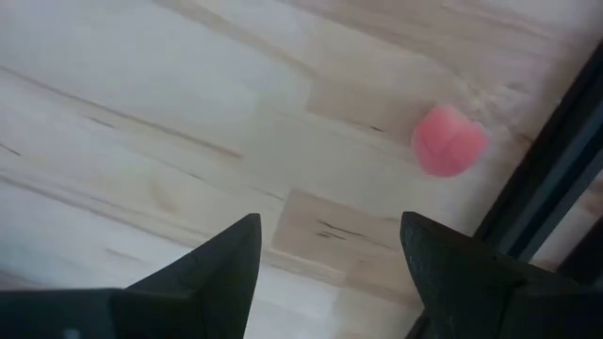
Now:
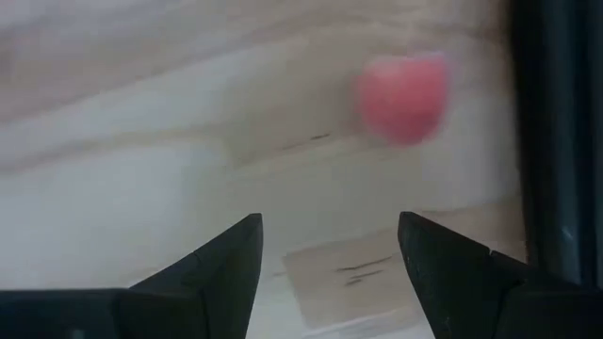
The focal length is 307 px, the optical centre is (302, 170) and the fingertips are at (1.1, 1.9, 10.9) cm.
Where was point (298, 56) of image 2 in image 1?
[396, 65]
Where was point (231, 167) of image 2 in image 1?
[304, 107]
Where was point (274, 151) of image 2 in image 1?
[339, 117]
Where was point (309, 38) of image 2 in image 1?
[412, 58]
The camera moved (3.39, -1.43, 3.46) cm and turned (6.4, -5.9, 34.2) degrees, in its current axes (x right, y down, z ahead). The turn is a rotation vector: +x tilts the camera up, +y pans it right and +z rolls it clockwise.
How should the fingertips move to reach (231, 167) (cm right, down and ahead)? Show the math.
Match in image 1: (304, 107)
Lens distortion: small
Without the rotation = (304, 107) rotated by (-6.4, 5.9, -34.2) degrees = (308, 141)
Disparity in x = 308 - 231 = 77 px
Pixels from centre = 308 - 302 = 6 px
Depth = (focal length * move right - pixels from centre * move ahead) / disparity = (307 * 3.39 - 6 * 3.46) / 77 = (1040.73 - 20.76) / 77 = 1019.97 / 77 = 13.2 cm
Right of the camera = (x - centre x) * depth / focal length = (231 - 302) * 13.2 / 307 = -3.1 cm
Down from the camera = (y - centre y) * depth / focal length = (167 - 170) * 13.2 / 307 = -0.1 cm
From the fingertips = (right, down, depth) - fingertips = (-3.1, -0.1, 13.2) - (1.1, 1.9, 10.9) = (-4.2, -2.0, 2.3) cm
Is that point where the fingertips would close? no
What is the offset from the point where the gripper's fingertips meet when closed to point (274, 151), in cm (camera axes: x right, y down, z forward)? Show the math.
Match in image 1: (339, 117)
Lens distortion: small
Without the rotation = (339, 117) rotated by (-6.4, 5.9, -34.2) degrees = (342, 129)
Disparity in x = 342 - 274 = 68 px
Pixels from centre = 342 - 302 = 40 px
Depth = (focal length * move right - pixels from centre * move ahead) / disparity = (307 * 3.39 - 40 * 3.46) / 68 = (1040.73 - 138.4) / 68 = 902.33 / 68 = 13.3 cm
Right of the camera = (x - centre x) * depth / focal length = (274 - 302) * 13.3 / 307 = -1.2 cm
Down from the camera = (y - centre y) * depth / focal length = (151 - 170) * 13.3 / 307 = -0.8 cm
From the fingertips = (right, down, depth) - fingertips = (-1.2, -0.8, 13.3) - (1.1, 1.9, 10.9) = (-2.3, -2.7, 2.4) cm
Is that point where the fingertips would close? no
